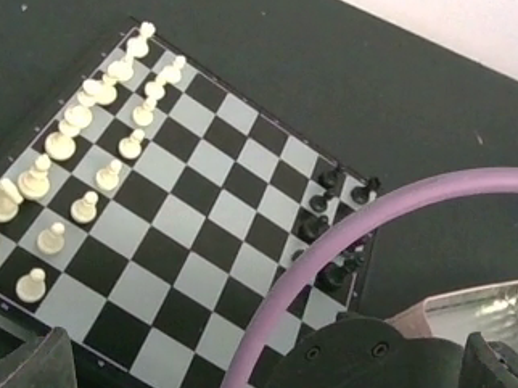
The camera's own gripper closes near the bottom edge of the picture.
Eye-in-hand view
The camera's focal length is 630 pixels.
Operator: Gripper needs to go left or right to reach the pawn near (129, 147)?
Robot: left
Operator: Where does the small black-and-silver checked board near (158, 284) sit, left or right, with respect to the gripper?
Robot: left
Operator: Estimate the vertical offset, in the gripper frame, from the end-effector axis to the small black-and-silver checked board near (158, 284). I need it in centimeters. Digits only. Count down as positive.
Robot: 18.1
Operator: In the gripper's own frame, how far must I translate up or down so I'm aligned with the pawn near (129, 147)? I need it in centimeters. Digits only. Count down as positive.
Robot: 11.7
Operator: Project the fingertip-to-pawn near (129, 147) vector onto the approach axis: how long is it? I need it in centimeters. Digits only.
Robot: 33.3
